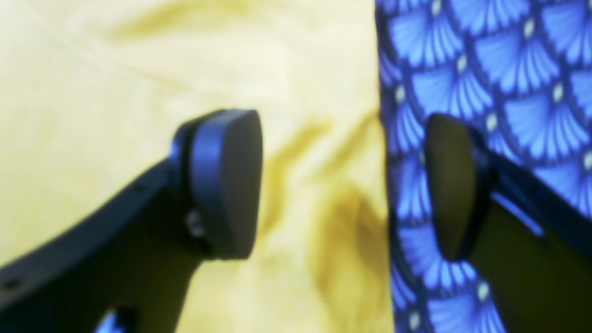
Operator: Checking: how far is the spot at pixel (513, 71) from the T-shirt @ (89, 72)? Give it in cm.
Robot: 18.6cm
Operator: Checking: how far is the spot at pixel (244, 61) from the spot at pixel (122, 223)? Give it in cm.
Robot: 10.4cm
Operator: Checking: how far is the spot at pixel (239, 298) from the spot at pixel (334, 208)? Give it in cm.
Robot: 5.1cm
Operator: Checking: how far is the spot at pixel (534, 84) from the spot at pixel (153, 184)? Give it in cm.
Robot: 13.5cm
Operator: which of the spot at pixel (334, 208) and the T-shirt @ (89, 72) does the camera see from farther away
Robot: the T-shirt @ (89, 72)
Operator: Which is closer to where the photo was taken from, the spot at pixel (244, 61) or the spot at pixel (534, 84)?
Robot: the spot at pixel (534, 84)
